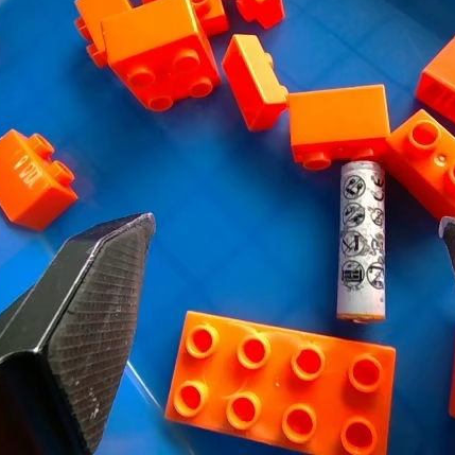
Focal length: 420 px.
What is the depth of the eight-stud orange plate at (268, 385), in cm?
11.5
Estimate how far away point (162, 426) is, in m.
0.123
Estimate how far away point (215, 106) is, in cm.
15.6
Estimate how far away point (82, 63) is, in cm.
17.3
